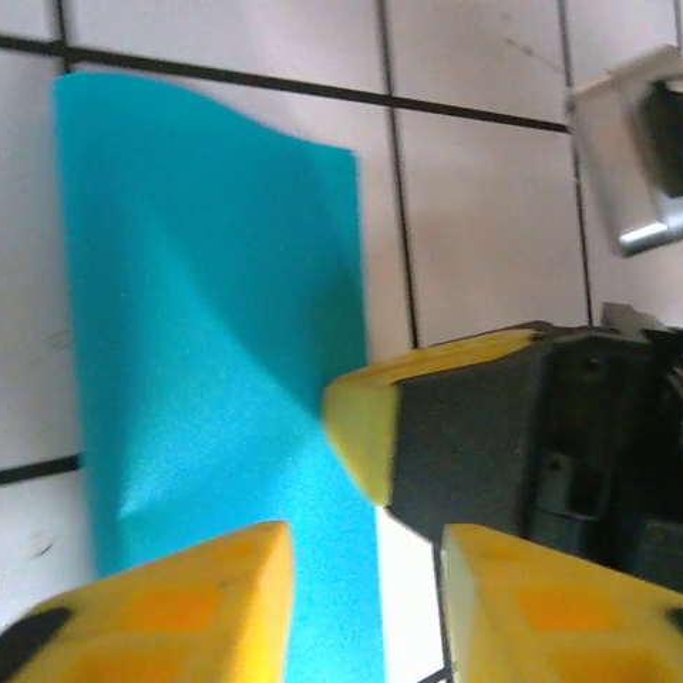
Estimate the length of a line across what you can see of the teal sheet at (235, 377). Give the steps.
Physical span ≈ 7.4 cm
Opposite edges: (80, 386), (343, 372)
Span in pixels = sqrt((343 - 80)^2 + (386 - 372)^2) = 263 px
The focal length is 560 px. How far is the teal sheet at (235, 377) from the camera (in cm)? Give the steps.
Distance = focal length * physical span / span in pixels = 560 * 7.4 / 263 = 15.8 cm
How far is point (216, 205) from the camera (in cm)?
15.5
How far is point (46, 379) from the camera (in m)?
0.133
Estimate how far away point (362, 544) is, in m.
0.180
